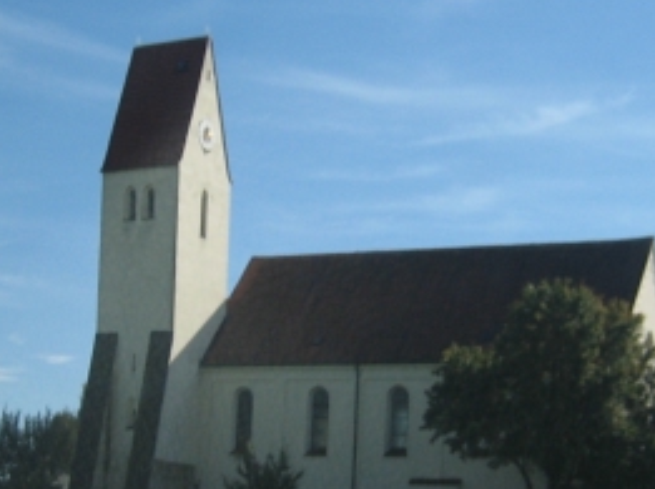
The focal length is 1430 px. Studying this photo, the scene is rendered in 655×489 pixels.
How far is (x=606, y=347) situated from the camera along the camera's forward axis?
4252 cm

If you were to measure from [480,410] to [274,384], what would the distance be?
1301 cm

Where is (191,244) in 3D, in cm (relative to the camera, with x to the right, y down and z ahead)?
(-512, 2, 5398)

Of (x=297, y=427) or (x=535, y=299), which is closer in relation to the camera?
(x=535, y=299)

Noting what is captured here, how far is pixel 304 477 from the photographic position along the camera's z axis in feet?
170

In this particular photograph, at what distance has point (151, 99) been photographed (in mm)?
55798

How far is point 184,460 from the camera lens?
175ft

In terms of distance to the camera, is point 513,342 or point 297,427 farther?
point 297,427

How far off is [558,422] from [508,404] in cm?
155

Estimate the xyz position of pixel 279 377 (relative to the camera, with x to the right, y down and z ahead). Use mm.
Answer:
(-1788, 4995, 53334)

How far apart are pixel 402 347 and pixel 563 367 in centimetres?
1129

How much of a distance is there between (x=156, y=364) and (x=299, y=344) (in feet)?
18.1

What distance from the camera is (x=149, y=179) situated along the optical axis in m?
54.0

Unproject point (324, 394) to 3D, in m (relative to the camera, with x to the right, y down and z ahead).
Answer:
(-0.09, 5.58, 52.69)

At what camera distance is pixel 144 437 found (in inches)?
1990

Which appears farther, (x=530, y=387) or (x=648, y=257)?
(x=648, y=257)

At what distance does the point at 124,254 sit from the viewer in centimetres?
5405

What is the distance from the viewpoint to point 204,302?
54860 mm

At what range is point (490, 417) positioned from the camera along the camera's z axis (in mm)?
41754

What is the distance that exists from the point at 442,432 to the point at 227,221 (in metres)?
16.5

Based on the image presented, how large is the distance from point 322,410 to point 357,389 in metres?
1.77
